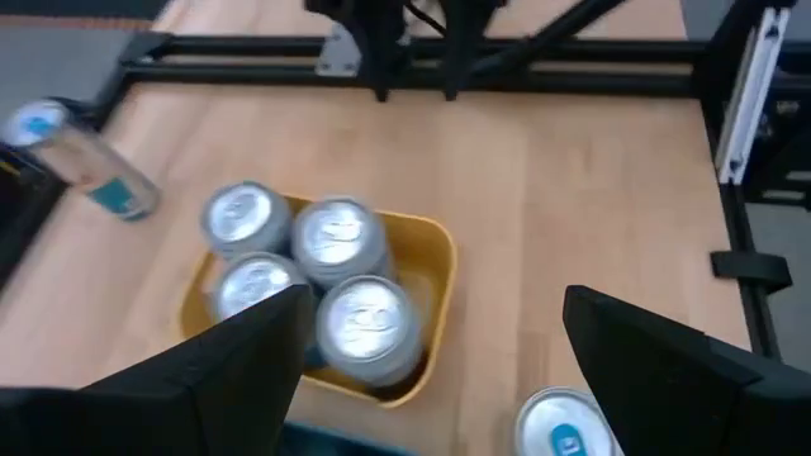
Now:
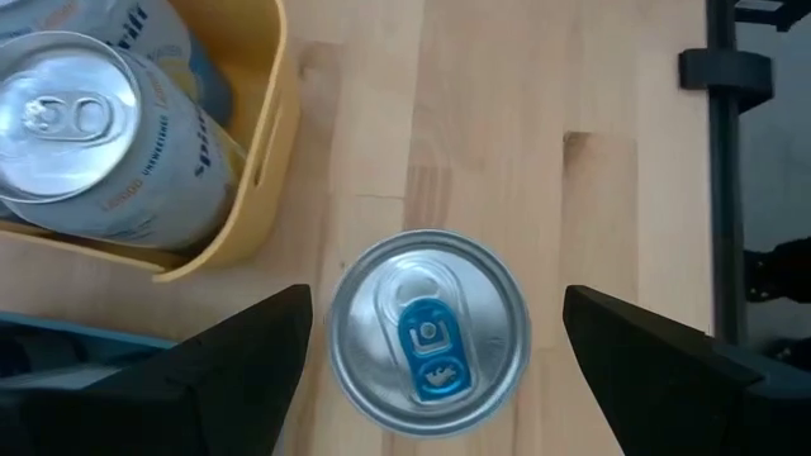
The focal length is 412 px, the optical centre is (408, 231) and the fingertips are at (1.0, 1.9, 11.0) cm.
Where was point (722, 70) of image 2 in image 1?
[747, 266]
